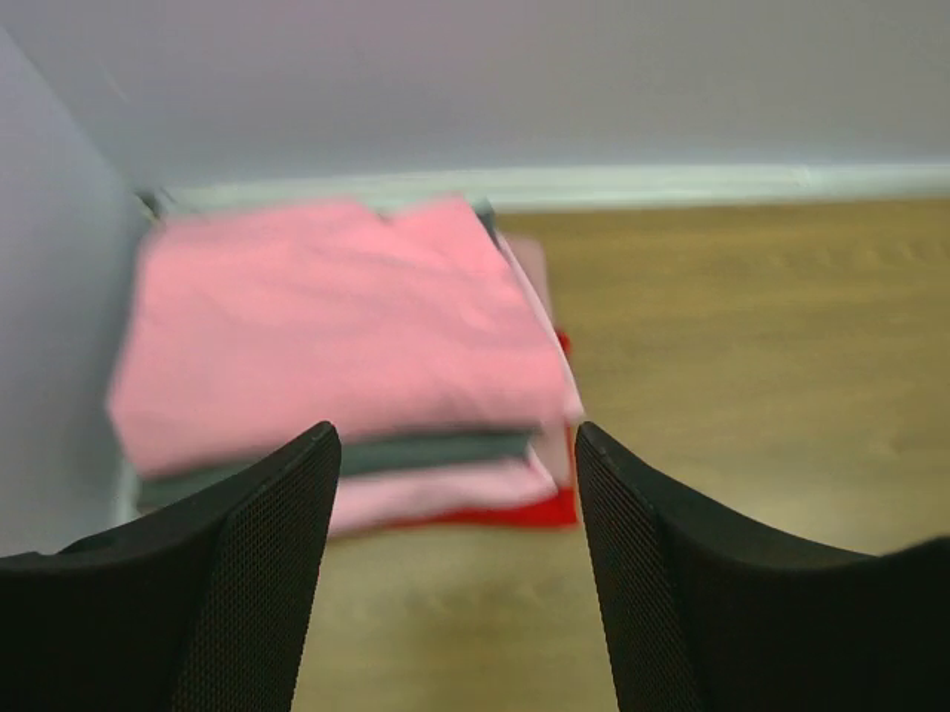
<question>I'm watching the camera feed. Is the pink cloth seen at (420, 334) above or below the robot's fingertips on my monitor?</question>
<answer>Above</answer>
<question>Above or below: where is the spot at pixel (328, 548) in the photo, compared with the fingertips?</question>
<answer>Below</answer>
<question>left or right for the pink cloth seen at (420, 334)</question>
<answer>Left</answer>
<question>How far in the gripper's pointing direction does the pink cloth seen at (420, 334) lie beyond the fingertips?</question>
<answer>143 mm</answer>
